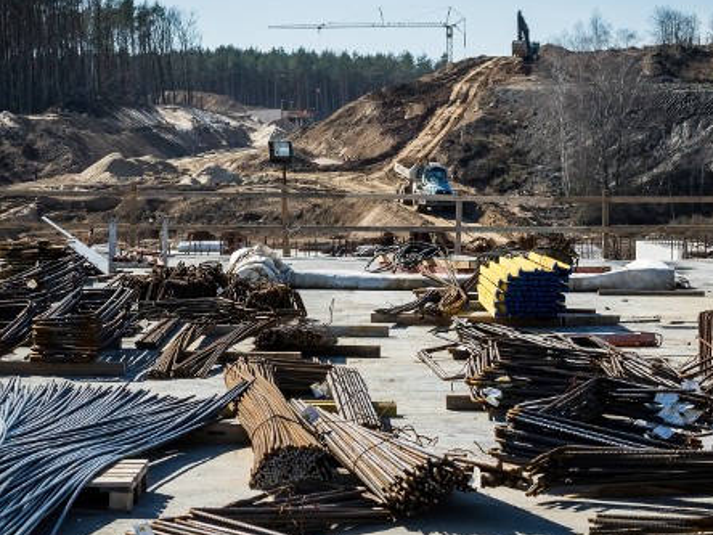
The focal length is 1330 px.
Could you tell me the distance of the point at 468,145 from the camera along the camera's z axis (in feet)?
212

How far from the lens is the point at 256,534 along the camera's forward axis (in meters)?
6.46

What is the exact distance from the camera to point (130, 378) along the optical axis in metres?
12.0

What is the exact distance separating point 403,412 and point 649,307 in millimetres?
7846

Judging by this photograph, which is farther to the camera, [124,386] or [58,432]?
[124,386]

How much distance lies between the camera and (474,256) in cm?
2336

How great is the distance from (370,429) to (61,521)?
7.03 feet

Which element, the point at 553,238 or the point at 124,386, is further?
the point at 553,238

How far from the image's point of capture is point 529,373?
33.4 ft

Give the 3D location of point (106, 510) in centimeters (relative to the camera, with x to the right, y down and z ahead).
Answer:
(-139, 135, 741)

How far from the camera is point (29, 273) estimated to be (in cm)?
1655

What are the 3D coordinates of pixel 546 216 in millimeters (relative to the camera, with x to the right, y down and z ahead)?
(7620, -2058, 53043)

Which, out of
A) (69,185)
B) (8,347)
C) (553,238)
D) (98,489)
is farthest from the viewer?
(69,185)

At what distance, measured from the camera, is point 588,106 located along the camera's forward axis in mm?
61325

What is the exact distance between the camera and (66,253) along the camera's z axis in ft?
65.2

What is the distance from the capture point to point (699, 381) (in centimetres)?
1076

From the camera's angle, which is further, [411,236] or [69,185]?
[69,185]

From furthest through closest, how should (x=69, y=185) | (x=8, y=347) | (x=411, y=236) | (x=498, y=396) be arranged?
(x=69, y=185) > (x=411, y=236) > (x=8, y=347) > (x=498, y=396)

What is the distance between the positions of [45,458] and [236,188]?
44.8 meters

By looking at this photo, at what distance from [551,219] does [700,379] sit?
42002 mm

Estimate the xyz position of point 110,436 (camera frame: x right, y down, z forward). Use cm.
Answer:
(-159, 109, 855)

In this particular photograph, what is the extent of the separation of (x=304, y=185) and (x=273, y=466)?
47.5 metres

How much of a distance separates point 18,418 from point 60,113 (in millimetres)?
72801
